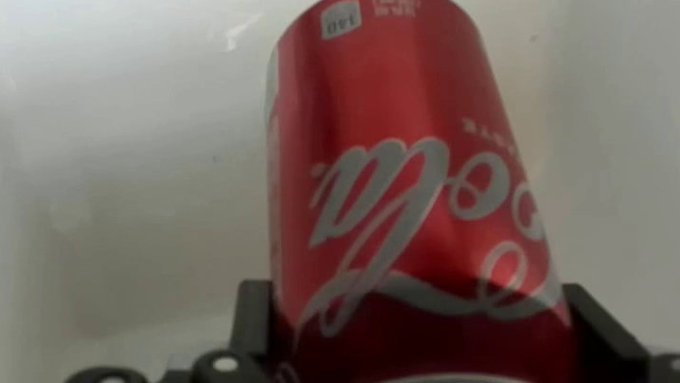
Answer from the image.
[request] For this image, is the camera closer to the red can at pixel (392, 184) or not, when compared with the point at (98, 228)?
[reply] Yes
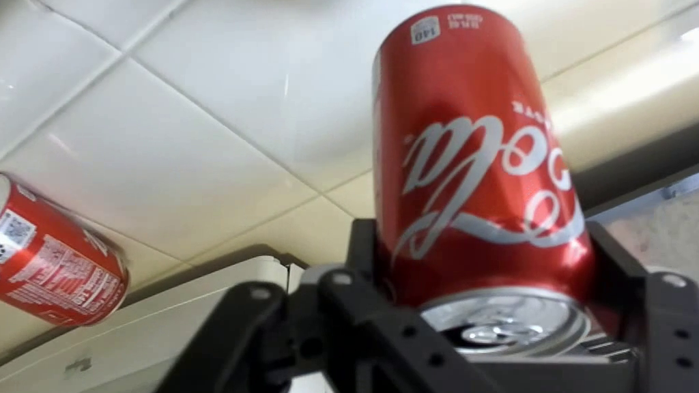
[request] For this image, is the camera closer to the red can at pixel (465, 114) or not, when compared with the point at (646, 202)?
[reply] Yes
